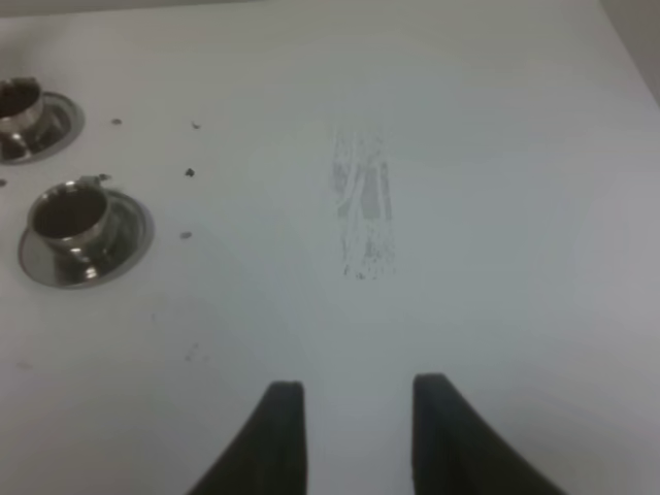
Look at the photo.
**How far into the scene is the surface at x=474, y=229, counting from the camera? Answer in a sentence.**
Measured from the camera, the surface at x=474, y=229 is 47.9cm away.

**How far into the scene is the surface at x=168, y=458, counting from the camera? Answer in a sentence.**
Measured from the camera, the surface at x=168, y=458 is 37.8cm away.

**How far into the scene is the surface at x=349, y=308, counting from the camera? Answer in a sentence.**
Measured from the camera, the surface at x=349, y=308 is 43.9cm away.

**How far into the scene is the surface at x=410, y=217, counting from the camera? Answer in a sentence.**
Measured from the camera, the surface at x=410, y=217 is 49.1cm away.

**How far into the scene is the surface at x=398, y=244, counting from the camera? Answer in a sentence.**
Measured from the camera, the surface at x=398, y=244 is 47.3cm away.

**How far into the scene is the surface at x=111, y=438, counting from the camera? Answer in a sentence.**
Measured from the camera, the surface at x=111, y=438 is 38.7cm away.

